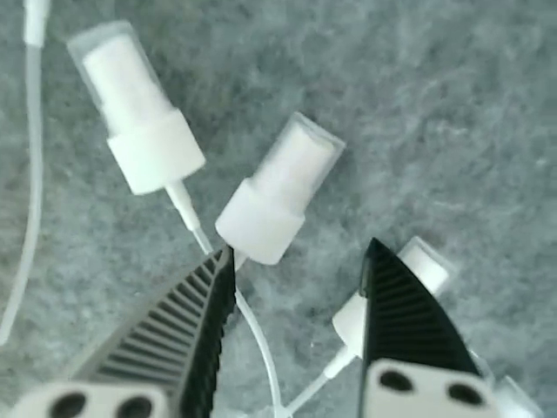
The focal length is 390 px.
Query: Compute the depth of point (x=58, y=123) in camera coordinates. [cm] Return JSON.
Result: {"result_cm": 11.5}
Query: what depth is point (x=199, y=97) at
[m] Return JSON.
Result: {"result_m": 0.111}
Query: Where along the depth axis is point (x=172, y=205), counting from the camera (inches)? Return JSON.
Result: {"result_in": 5.0}
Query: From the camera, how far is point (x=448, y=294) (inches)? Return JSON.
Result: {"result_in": 5.5}
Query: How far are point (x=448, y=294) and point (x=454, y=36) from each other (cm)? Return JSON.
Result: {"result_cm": 8.5}
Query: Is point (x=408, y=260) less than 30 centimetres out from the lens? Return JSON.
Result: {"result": true}
